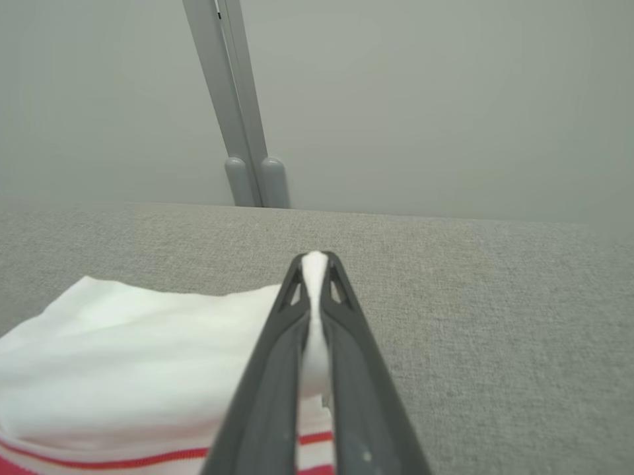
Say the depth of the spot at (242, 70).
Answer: ~43.6 cm
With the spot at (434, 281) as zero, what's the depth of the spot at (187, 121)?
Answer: ~28.9 cm
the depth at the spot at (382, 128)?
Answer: ~47.1 cm
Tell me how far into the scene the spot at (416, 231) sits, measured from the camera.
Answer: ~25.4 cm
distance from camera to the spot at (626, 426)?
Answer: ~14.9 cm
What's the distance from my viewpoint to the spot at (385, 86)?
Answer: ~42.9 cm
